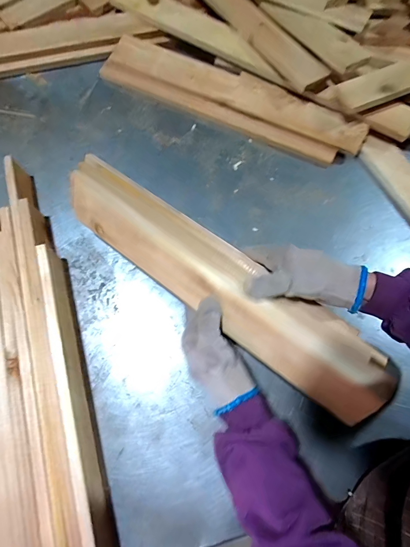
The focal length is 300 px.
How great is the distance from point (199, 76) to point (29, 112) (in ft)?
1.149

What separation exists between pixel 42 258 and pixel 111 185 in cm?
15.4

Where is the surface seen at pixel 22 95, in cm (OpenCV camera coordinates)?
(-37.5, -36.6, 61.7)

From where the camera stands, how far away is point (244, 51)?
589 millimetres

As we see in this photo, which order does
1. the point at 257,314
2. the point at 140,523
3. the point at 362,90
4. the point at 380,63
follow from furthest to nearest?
1. the point at 380,63
2. the point at 362,90
3. the point at 140,523
4. the point at 257,314

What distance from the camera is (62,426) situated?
1.256ft

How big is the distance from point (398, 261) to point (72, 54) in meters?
0.754

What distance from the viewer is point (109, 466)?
0.423m

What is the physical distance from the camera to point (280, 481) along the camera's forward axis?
0.281 meters

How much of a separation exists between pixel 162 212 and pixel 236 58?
0.393 m

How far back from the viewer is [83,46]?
2.042ft

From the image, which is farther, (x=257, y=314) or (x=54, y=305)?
(x=54, y=305)

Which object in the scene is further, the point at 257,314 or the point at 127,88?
the point at 127,88

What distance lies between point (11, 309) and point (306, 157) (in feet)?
1.836

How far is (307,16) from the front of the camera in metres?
0.580

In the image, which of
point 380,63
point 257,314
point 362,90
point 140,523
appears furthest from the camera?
point 380,63

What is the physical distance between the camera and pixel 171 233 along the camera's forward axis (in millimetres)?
414

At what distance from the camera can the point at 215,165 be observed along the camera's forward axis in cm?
57.3

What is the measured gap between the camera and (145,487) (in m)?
0.418

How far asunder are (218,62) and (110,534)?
81.8cm

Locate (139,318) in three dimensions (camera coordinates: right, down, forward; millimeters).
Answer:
(-106, 73, 485)

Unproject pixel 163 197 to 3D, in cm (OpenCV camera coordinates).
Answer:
(-7.6, -14.1, 55.4)

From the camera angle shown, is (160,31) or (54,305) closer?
(54,305)
